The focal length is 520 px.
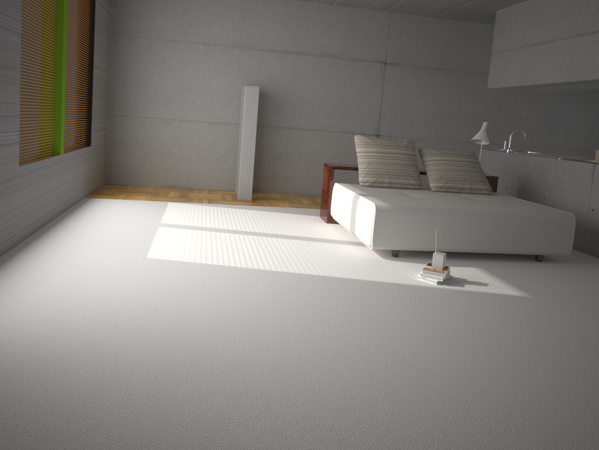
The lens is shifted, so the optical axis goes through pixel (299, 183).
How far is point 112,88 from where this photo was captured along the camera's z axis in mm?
8011

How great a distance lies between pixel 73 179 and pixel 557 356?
5.37 m

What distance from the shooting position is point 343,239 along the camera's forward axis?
18.4 feet

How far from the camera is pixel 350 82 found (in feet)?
28.4

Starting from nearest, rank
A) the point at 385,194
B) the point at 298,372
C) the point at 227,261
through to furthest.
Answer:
the point at 298,372 < the point at 227,261 < the point at 385,194

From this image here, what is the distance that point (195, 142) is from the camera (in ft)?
27.4

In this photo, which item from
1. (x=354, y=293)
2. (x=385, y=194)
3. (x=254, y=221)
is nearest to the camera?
(x=354, y=293)

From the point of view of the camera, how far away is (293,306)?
11.3ft

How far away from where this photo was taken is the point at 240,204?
7.31m

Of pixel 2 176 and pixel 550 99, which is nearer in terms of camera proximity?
pixel 2 176

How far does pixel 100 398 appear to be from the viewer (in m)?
2.19

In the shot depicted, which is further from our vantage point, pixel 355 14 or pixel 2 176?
pixel 355 14

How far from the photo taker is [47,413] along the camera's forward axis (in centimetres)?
205

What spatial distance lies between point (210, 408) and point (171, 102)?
21.7ft

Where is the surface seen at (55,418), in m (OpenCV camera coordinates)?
(-0.96, 0.92, 2.03)

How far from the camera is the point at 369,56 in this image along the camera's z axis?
8667 millimetres

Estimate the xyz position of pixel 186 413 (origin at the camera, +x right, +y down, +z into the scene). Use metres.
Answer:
(-0.46, 0.95, 2.13)

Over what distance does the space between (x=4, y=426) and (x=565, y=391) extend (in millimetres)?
2523

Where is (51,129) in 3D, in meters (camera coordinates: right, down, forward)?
(-2.60, -0.57, 5.44)

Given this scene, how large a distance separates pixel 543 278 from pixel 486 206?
3.00 feet

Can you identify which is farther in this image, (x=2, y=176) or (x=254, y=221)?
(x=254, y=221)

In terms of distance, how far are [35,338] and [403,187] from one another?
14.5 feet

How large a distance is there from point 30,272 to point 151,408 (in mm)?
2058
